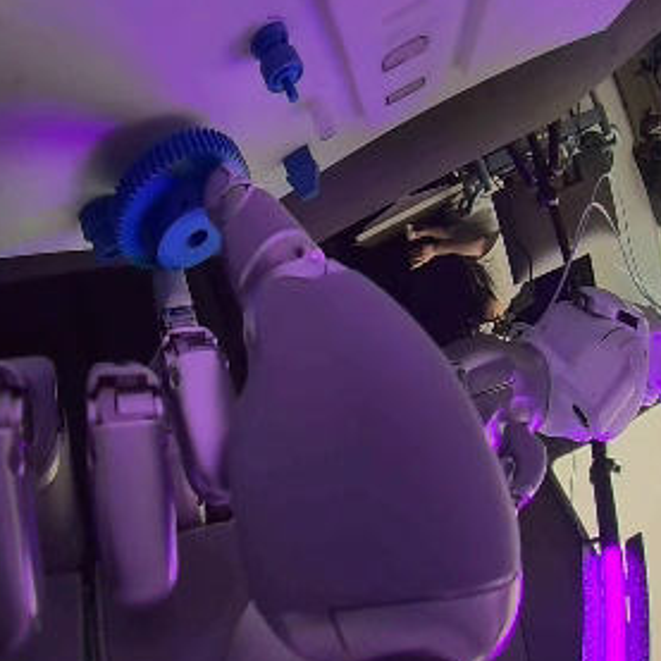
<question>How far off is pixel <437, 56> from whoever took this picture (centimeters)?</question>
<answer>about 13.8 centimeters</answer>
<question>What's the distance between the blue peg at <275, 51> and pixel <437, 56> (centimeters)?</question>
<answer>about 9.6 centimeters</answer>
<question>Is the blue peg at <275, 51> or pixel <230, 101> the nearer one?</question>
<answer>the blue peg at <275, 51></answer>
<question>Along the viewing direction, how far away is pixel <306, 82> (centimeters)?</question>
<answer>about 12.5 centimeters</answer>
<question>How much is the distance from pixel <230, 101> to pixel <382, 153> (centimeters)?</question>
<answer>about 20.2 centimeters</answer>
